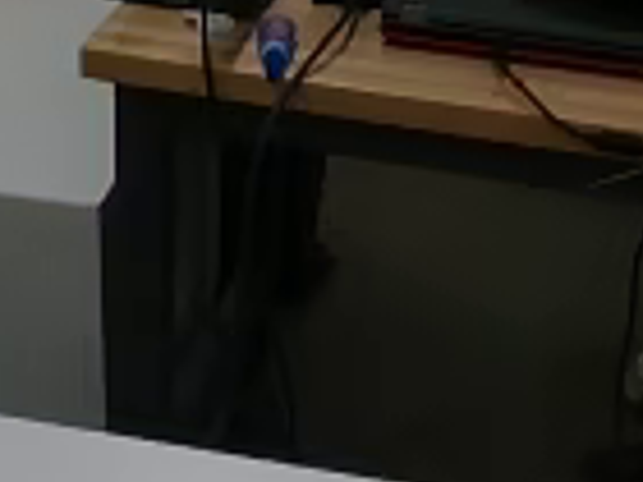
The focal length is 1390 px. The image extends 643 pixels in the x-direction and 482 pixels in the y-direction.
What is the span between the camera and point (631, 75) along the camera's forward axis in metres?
1.069

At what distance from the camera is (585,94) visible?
1061 mm

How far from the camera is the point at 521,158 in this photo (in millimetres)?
1059

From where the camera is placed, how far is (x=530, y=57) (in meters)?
1.074

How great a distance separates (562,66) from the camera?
1.075 m

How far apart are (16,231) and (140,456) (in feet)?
2.415

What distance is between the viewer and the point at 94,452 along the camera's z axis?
0.668 meters

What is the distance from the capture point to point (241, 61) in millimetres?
1082

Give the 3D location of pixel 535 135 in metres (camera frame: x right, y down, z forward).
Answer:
(0.155, -0.077, 1.034)

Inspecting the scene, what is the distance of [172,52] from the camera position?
109.3cm

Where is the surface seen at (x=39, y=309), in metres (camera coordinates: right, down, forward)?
(-0.289, 0.070, 1.411)

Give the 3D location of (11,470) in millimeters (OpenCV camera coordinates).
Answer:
(-147, 110, 653)

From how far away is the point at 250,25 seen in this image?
1.116m
